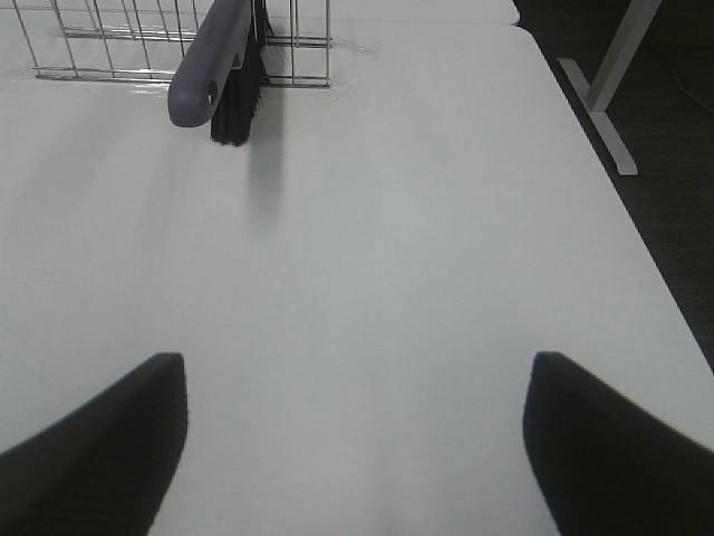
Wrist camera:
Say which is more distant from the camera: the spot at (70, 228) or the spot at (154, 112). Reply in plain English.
The spot at (154, 112) is further away.
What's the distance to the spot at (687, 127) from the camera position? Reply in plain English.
177.4 centimetres.
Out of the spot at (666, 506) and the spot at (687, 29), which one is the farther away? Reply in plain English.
the spot at (687, 29)
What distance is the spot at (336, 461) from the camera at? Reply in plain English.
I'd say 34.4 centimetres.
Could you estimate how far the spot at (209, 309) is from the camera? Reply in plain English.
Maybe 40.7 centimetres.
